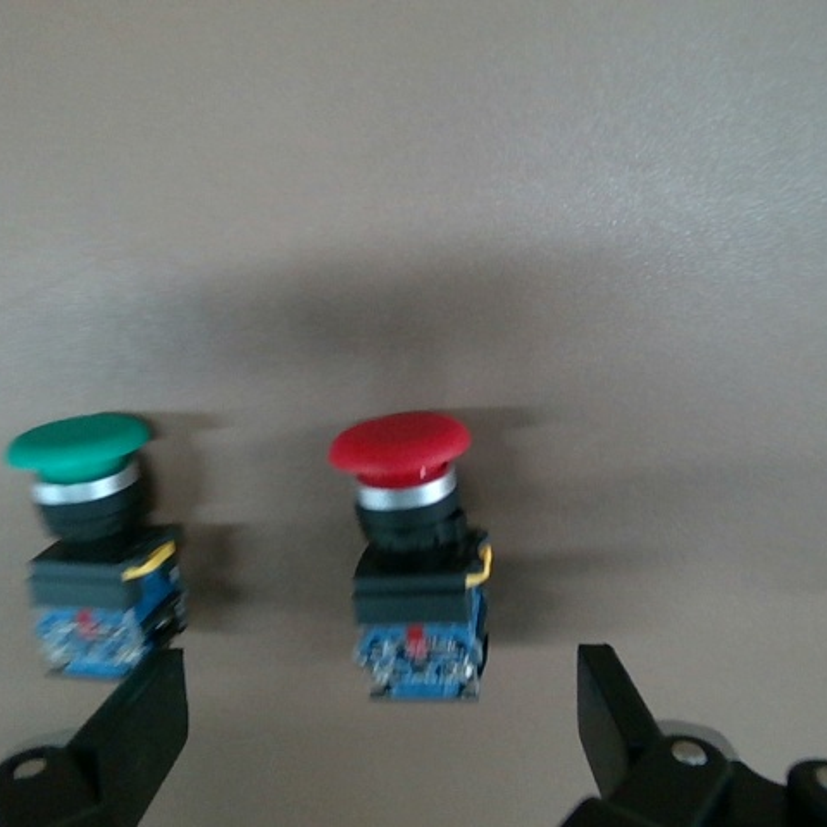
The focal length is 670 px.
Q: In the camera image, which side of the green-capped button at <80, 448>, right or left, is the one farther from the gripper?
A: Left.
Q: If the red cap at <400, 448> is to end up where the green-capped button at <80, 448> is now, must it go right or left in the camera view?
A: Left.
